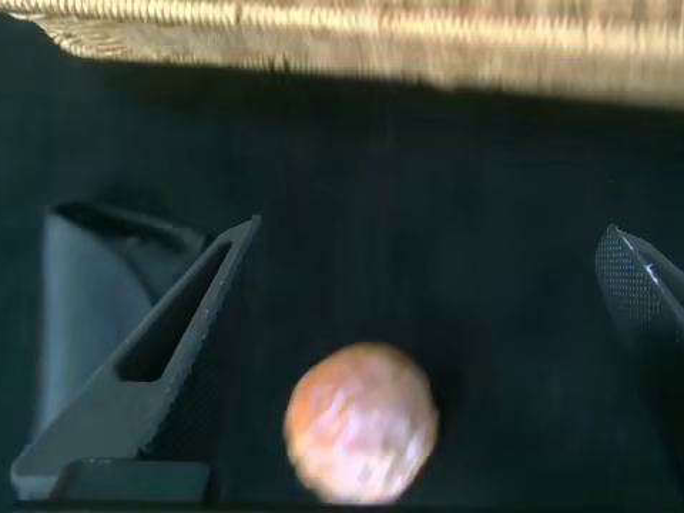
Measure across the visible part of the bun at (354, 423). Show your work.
Physical size ~ 7.6 cm
Edges: (284, 423), (438, 423)
Size in pixels = 438 - 284 = 154 px
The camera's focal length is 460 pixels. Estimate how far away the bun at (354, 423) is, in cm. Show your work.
Depth = focal length * physical size / size in pixels = 460 * 7.6 / 154 = 22.7 cm
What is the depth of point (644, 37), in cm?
16.7
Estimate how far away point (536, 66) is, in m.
0.195
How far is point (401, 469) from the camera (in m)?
0.209
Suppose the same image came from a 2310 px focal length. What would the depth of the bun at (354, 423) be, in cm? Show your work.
Depth = focal length * physical size / size in pixels = 2310 * 7.6 / 154 = 114.0 cm
